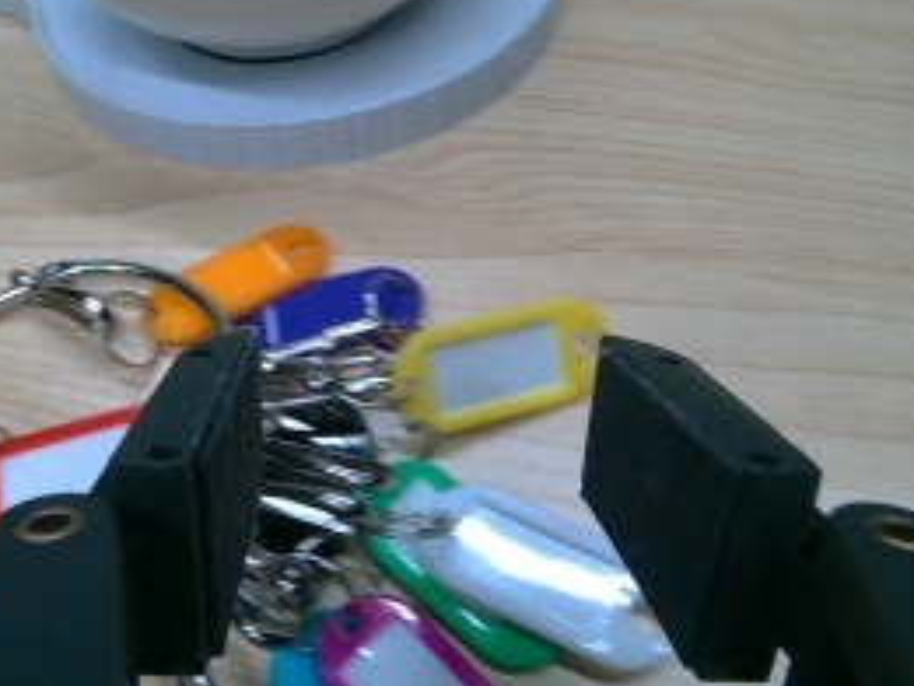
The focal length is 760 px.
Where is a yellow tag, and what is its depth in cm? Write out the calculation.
Location: (502, 365)
Opposite edges: (490, 317), (512, 416)
Apparent size = √((512 - 490)² + (416 - 317)²) = 101 px
Actual size ≈ 2.1 cm
Distance = focal length × actual size / apparent size = 760 × 2.1 / 101 = 15.8 cm
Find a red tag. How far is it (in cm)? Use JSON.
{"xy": [47, 463], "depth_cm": 16.0}
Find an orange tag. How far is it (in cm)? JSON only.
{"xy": [264, 267], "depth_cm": 18.2}
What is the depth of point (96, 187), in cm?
21.0
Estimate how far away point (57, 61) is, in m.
0.22
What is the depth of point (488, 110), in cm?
21.4
